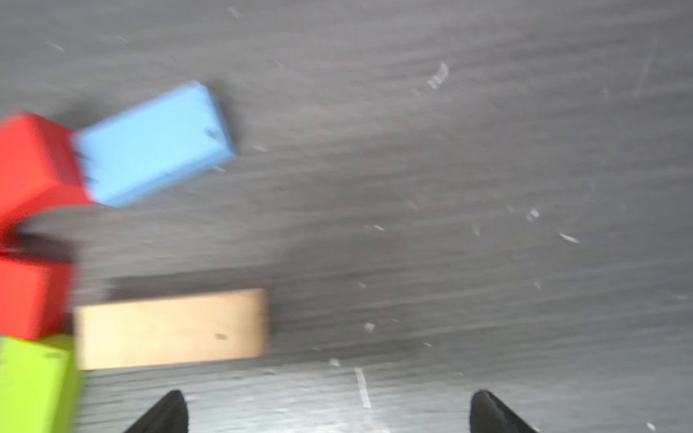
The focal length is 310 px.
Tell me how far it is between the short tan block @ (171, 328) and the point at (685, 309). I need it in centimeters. 21.1
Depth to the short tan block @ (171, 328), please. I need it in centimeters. 11.9
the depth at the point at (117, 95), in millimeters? 146
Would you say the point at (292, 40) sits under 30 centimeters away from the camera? Yes
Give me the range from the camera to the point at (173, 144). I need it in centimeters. 12.6
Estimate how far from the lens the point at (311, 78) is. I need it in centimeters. 14.4
